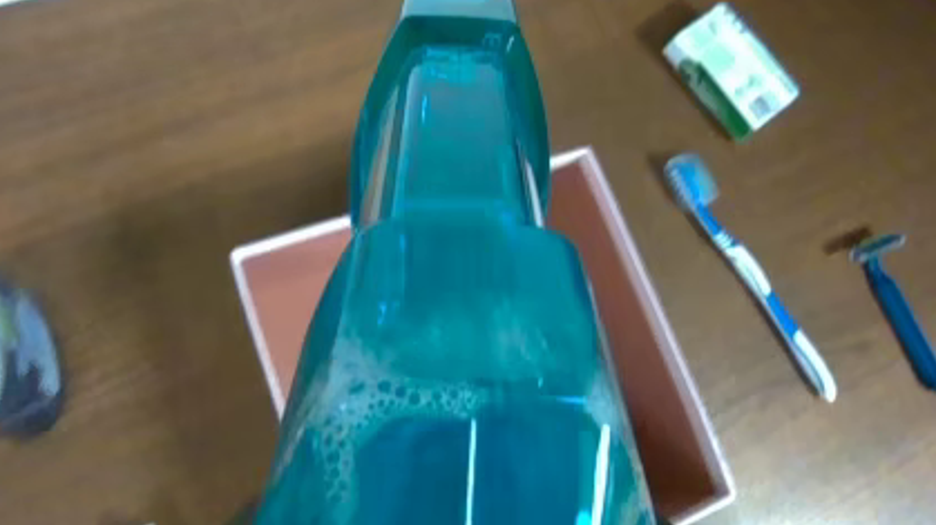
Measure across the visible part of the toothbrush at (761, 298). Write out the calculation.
Real span ≈ 19.0 cm
Edge pixels: (675, 156), (824, 401)
Span in the image = √((824 - 675)² + (401 - 156)²) = 287 px
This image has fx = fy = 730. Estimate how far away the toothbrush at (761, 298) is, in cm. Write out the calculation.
Depth = focal length · real span / span in the image = 730 · 19.0 / 287 = 48.3 cm
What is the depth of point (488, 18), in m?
0.13
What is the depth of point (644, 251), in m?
0.48
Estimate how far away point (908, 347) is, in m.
0.50
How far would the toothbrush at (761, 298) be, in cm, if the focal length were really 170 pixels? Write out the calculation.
Depth = focal length · real span / span in the image = 170 · 19.0 / 287 = 11.3 cm
